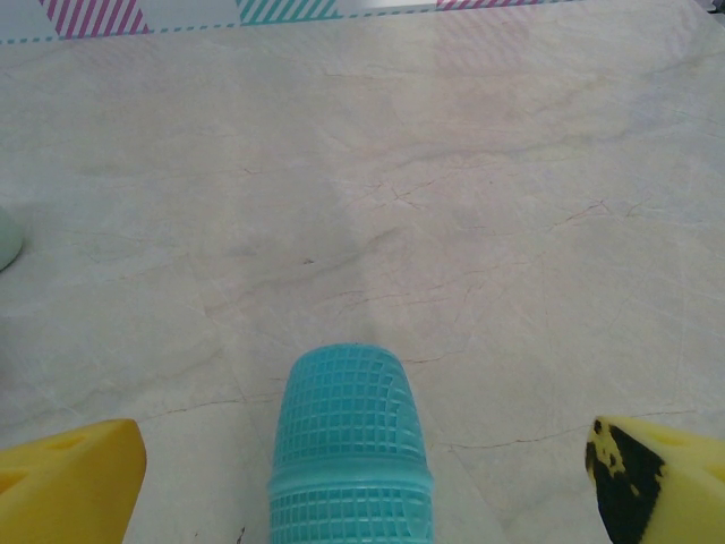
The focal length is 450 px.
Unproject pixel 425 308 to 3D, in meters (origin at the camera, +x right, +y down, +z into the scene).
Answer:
(0.028, 0.015, 0.186)

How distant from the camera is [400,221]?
0.218 meters

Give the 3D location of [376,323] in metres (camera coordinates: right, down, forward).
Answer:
(0.008, 0.020, 0.183)

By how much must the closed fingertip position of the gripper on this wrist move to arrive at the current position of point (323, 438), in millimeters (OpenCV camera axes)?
(-10, 7, 20)

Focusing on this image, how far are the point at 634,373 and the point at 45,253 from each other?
0.887ft

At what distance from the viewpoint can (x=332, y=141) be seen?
0.264 meters

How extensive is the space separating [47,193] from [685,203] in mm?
339

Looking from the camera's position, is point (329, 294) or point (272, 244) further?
point (272, 244)

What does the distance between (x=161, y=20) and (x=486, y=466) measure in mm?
449

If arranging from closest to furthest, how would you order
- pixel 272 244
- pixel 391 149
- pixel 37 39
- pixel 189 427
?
pixel 189 427, pixel 272 244, pixel 391 149, pixel 37 39

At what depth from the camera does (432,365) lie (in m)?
0.170

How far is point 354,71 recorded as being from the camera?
31.3cm

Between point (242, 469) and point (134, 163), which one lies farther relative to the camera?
point (134, 163)

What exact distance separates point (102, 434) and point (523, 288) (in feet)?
0.528

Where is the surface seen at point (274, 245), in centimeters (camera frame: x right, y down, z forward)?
(-4.0, -1.4, 21.5)

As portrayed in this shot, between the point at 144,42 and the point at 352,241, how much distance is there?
0.979ft

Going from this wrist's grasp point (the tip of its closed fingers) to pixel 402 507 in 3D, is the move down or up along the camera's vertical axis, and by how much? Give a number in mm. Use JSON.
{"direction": "down", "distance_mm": 21}

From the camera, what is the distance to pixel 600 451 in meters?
0.088

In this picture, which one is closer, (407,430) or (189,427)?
(407,430)

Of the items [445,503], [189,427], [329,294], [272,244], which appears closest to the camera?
[445,503]

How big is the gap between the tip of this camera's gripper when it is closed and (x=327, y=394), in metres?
0.030

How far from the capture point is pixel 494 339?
0.574ft

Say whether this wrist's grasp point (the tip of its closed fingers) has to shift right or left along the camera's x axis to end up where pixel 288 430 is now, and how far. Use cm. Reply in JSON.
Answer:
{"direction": "left", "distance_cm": 2.0}

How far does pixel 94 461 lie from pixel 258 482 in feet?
0.264

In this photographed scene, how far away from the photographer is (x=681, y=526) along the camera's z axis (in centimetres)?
6.7

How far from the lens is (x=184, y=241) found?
220 millimetres

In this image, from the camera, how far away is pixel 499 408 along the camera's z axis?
15.8 cm
